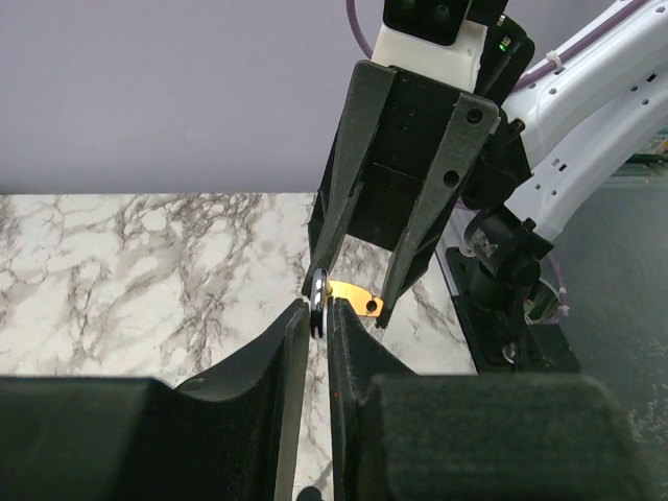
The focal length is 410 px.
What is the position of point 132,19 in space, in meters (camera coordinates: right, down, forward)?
(-0.282, -0.324, 0.555)

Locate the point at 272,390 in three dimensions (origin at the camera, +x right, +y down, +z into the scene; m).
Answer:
(-0.011, 0.022, 0.068)

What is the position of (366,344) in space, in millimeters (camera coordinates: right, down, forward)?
(7, 21, 98)

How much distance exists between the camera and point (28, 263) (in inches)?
22.20

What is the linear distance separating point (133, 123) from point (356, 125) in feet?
1.907

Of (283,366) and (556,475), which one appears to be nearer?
(556,475)

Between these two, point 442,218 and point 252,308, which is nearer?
point 442,218

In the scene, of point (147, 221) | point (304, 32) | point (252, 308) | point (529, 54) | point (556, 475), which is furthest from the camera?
point (147, 221)

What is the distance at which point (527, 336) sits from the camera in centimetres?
50.8

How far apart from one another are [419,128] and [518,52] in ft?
0.404

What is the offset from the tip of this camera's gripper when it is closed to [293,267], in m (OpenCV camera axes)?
(-0.056, -0.002, 0.436)

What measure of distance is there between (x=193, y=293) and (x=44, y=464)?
0.540 m

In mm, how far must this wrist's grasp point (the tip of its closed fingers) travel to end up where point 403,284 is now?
65

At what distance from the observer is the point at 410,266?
200 millimetres

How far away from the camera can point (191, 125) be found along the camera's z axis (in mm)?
665

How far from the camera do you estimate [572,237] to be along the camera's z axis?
2.164 feet

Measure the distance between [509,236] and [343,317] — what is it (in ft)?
1.223

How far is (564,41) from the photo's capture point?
2.039ft

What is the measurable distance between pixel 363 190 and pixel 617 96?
31.1 centimetres

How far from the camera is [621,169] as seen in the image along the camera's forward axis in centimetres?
82.1

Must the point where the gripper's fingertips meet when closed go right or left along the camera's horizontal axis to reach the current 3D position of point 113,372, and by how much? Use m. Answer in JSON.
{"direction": "left", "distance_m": 0.245}

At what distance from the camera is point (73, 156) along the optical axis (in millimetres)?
686

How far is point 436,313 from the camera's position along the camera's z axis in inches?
21.22

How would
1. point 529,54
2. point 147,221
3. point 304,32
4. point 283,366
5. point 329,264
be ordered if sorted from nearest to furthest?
point 283,366
point 329,264
point 529,54
point 304,32
point 147,221

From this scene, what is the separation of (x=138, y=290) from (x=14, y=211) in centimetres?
29.4

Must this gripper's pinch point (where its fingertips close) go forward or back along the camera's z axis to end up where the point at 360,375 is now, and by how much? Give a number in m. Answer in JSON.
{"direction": "back", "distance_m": 0.071}

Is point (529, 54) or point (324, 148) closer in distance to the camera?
point (529, 54)
